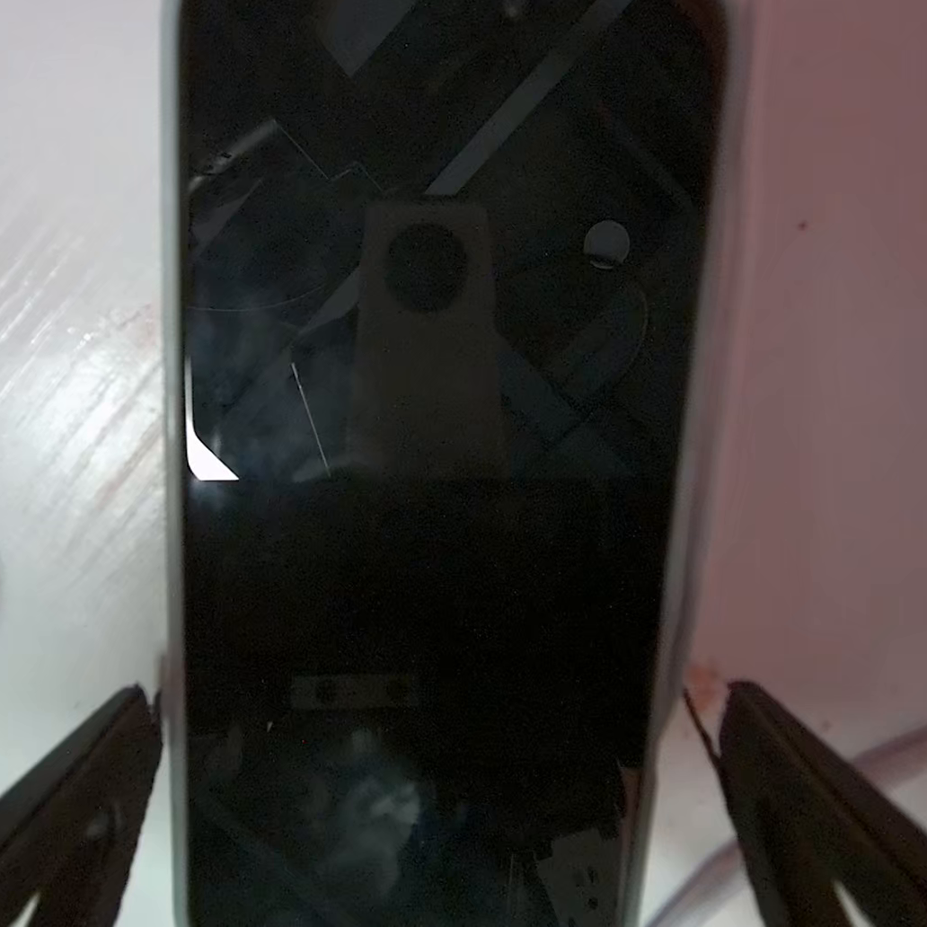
fingers to the phone near (448, 240) forward along the tool axis (cm) ... 2.1
hand lateral shift for the phone near (448, 240) (cm; count left as positive) ... -0.2
the phone near (448, 240) vertical offset from gripper line, end-effector frame (cm; count up as positive) ... 6.6
